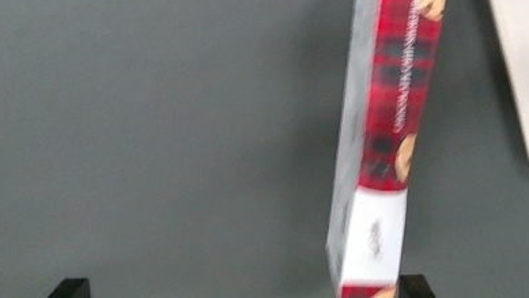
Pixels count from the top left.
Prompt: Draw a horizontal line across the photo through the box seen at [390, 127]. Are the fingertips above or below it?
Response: Below

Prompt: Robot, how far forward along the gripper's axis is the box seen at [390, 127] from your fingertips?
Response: 16.7 cm

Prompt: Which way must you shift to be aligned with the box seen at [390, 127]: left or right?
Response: Right

